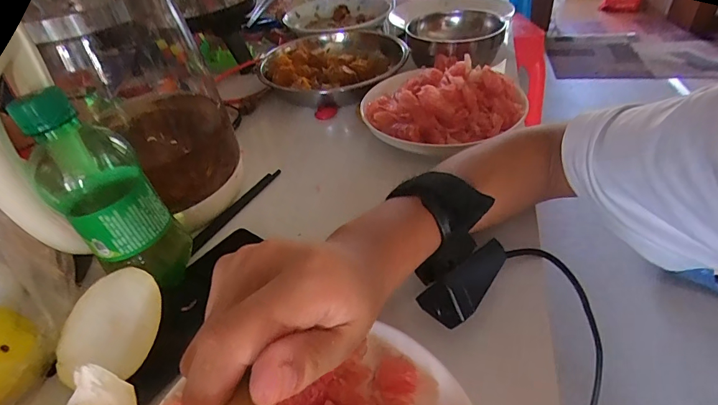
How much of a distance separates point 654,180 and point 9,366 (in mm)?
403

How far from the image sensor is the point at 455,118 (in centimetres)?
40.8

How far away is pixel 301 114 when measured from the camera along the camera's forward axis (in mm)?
530

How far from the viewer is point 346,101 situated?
520 mm

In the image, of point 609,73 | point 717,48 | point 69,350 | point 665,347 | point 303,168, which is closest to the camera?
point 69,350

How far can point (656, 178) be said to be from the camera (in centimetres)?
24.5

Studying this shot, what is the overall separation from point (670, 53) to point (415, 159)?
2.295 m

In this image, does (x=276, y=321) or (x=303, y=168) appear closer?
(x=276, y=321)

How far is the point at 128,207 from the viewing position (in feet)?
0.882

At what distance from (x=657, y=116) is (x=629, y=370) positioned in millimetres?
821

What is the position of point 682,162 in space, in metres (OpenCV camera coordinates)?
(0.179, -0.022, 0.227)

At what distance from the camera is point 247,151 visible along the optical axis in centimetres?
55.2

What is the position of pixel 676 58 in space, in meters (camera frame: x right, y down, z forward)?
(1.587, -0.720, 2.049)

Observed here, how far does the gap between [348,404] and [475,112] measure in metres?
0.304

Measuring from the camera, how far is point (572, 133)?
0.288 metres

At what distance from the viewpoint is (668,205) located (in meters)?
0.256

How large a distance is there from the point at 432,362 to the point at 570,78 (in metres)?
1.885

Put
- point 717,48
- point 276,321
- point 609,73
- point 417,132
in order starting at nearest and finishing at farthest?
1. point 276,321
2. point 417,132
3. point 609,73
4. point 717,48

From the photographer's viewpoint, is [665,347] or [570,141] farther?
[665,347]

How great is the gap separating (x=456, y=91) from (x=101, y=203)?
0.327 m

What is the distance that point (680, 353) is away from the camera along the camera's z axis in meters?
0.842

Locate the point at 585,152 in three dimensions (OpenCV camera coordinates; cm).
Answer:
(15.3, -3.3, 27.6)

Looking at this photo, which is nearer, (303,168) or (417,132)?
(417,132)
